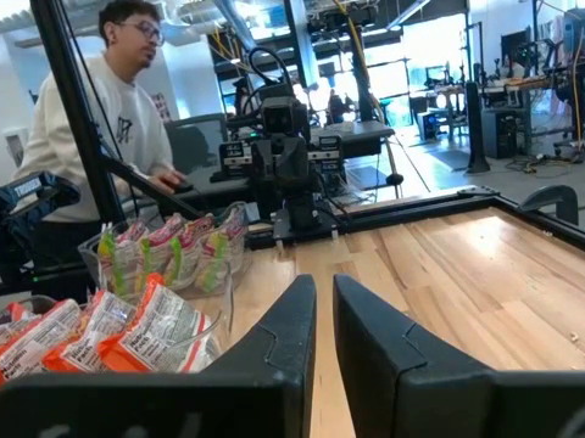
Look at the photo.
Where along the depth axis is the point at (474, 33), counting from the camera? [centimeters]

462.4

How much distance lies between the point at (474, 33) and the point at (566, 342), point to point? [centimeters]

518.6

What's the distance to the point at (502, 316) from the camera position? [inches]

16.5

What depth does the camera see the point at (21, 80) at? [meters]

4.415

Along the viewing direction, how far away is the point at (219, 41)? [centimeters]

497.9

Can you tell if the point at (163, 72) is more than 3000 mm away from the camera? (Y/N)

Y

